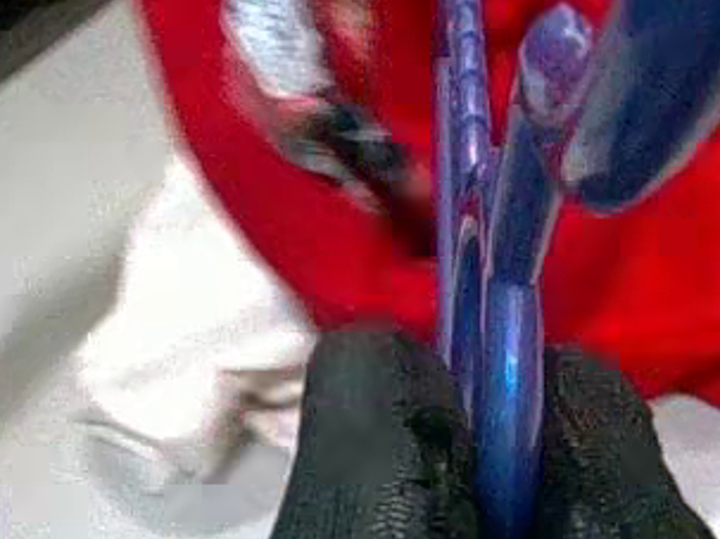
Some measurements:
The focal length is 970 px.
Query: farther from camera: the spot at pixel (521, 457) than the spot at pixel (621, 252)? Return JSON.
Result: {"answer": false}
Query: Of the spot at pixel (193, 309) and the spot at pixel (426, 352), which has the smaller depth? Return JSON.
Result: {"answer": "spot at pixel (426, 352)"}
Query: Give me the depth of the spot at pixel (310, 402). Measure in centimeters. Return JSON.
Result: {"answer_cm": 7.8}
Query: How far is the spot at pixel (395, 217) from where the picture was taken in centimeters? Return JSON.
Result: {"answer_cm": 23.7}
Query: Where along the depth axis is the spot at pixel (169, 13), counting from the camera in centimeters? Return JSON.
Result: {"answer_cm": 24.3}
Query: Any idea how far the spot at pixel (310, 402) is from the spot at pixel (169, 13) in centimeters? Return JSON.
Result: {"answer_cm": 18.5}
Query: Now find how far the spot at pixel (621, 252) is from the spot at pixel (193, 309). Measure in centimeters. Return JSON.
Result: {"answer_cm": 15.3}
